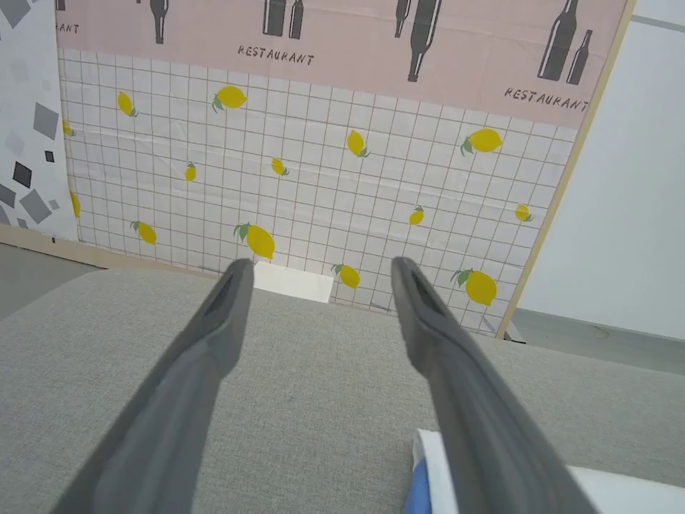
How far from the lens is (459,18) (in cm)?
72.6

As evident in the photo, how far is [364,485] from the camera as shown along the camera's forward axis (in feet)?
0.80

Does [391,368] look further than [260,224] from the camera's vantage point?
No

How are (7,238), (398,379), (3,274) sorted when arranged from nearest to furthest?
1. (398,379)
2. (3,274)
3. (7,238)

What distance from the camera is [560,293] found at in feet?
3.76

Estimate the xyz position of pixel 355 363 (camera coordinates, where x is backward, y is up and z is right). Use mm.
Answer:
(-357, -106, 12)

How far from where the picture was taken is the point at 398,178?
0.86 meters

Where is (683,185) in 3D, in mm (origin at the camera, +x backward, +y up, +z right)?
(-994, 192, 924)

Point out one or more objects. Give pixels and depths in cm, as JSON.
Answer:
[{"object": "board", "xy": [316, 186], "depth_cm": 88.7}]

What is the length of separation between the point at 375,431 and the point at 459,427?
227mm

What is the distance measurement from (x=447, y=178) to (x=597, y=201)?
49.6 centimetres

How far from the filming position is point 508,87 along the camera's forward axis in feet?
2.52

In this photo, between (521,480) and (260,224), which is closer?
(521,480)

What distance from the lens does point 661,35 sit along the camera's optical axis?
863 mm

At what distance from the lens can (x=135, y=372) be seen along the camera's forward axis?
291 millimetres

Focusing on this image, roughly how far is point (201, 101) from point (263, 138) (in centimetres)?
17.9

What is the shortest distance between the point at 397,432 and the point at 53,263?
4.078ft

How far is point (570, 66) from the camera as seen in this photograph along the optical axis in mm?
746
